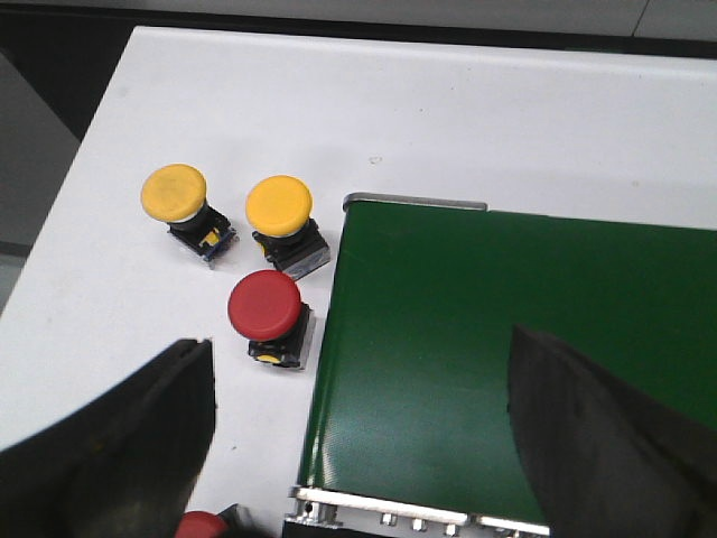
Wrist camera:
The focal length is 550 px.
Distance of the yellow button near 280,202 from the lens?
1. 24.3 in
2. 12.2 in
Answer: 2.
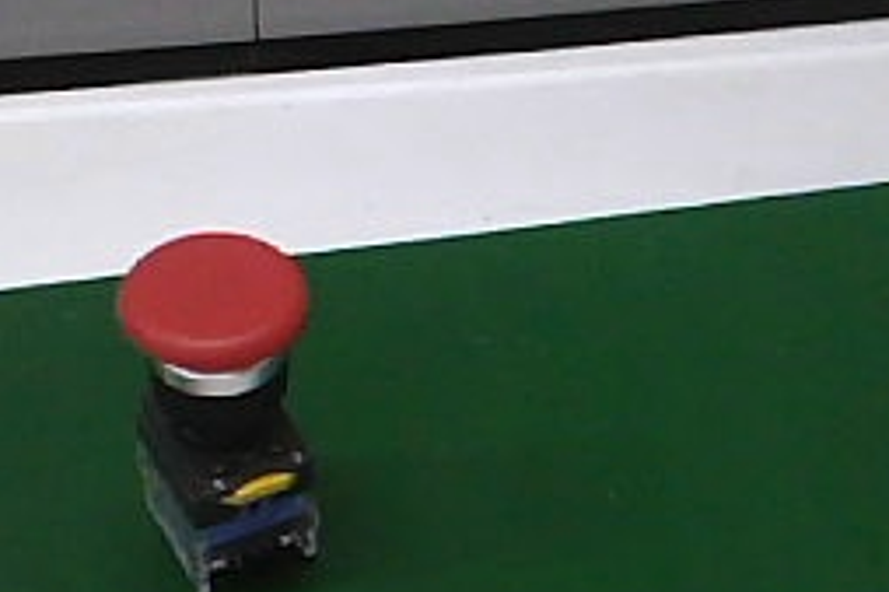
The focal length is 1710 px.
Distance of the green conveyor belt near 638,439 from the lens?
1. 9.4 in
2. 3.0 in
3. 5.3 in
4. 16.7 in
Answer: 4.
